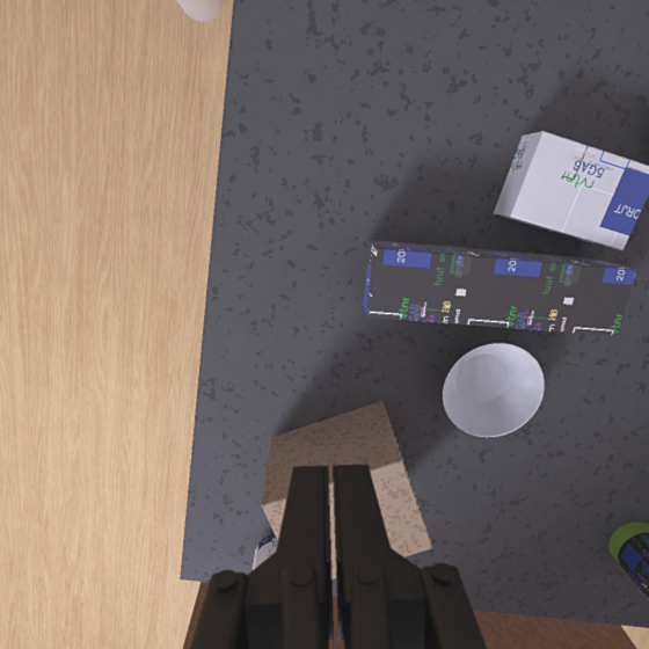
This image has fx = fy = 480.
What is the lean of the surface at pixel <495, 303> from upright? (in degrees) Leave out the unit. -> 90
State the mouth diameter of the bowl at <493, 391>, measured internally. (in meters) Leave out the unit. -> 0.084
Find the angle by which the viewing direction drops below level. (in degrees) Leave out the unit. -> 73
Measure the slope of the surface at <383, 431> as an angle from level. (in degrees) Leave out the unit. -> 90
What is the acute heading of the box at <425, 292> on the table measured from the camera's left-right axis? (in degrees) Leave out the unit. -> 5
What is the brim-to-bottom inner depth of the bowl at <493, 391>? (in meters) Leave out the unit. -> 0.027
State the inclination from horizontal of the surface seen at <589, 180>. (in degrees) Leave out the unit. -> 0
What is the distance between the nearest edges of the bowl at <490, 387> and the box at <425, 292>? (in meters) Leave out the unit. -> 0.019
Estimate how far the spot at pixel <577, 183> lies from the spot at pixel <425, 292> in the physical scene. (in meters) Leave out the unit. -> 0.136
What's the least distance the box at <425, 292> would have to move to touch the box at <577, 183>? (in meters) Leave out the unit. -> 0.011
